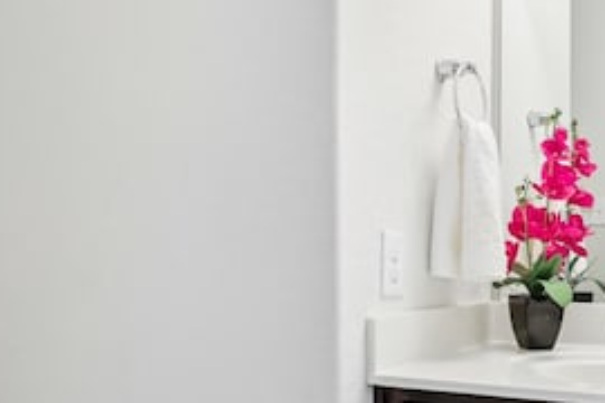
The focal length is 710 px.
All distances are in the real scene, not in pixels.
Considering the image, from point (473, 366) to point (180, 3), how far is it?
0.93 metres

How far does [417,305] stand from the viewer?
1.46m

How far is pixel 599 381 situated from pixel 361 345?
506mm

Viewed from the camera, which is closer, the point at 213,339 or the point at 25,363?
the point at 213,339

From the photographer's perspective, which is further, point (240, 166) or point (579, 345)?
point (579, 345)

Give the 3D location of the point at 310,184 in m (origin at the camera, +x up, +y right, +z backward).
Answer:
(0.03, 0.02, -1.27)

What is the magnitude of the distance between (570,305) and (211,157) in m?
0.93

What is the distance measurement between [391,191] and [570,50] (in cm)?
72

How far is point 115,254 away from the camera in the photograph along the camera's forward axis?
5.22 feet

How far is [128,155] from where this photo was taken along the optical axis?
158cm

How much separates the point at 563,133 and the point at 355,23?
0.62 m

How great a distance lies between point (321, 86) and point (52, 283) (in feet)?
2.76

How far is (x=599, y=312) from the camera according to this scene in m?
1.64

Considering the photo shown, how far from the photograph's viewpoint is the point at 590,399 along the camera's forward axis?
1.03 meters

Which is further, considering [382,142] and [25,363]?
[25,363]

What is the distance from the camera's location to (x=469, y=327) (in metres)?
1.64

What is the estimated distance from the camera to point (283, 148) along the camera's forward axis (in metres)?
1.32

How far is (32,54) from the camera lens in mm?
1822

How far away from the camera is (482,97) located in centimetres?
168

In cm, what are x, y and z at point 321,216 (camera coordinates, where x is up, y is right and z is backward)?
(-3, 4, -125)

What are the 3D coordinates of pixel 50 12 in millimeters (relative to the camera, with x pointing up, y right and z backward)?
(419, -549, -1783)
